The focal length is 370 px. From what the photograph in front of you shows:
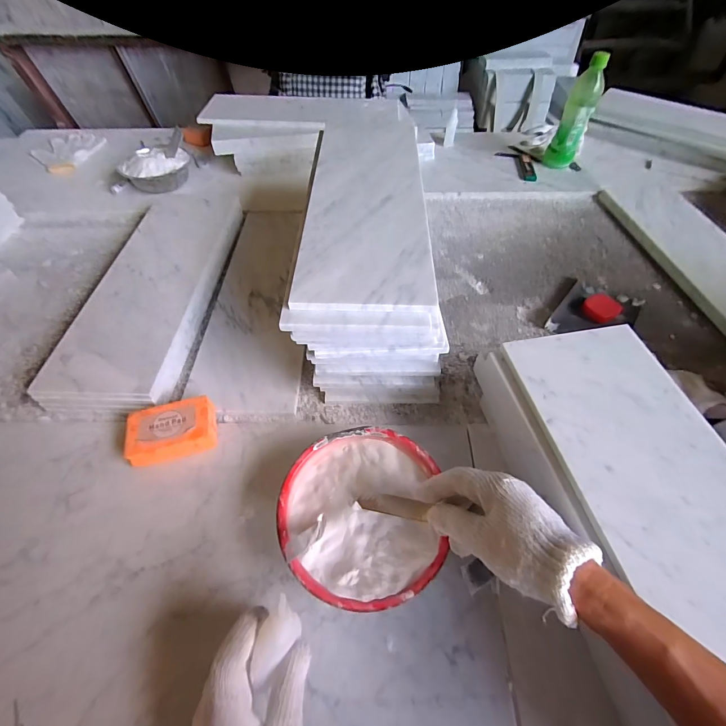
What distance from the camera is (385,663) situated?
0.328 metres

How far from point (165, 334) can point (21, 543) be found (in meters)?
0.272

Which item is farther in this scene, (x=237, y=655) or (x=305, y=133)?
(x=305, y=133)

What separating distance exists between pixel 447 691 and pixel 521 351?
32.2cm

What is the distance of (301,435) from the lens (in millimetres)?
464

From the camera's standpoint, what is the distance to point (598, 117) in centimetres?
103.1

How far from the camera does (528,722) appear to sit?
1.010 ft

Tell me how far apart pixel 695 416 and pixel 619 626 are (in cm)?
23.2

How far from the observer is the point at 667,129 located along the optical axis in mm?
947

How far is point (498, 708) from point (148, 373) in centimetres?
50.0

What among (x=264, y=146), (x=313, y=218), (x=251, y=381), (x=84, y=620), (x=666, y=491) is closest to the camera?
(x=666, y=491)

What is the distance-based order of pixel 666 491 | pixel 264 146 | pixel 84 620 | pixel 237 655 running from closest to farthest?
1. pixel 237 655
2. pixel 666 491
3. pixel 84 620
4. pixel 264 146

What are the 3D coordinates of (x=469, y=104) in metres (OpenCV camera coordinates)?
(0.538, -1.308, 1.857)

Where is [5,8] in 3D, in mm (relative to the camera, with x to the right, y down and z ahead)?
(-1431, -1419, 1465)

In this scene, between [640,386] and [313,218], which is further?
[313,218]

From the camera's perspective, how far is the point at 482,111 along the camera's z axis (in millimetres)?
1825

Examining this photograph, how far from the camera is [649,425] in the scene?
34.2 centimetres

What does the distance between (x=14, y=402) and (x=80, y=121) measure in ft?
6.787

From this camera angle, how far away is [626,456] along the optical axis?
0.328 metres

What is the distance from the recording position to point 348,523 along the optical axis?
0.352 meters

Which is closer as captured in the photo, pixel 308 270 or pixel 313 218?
pixel 308 270

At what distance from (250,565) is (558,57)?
2614 millimetres

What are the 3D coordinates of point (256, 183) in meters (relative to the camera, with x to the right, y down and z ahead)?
(-0.240, -0.404, 0.825)
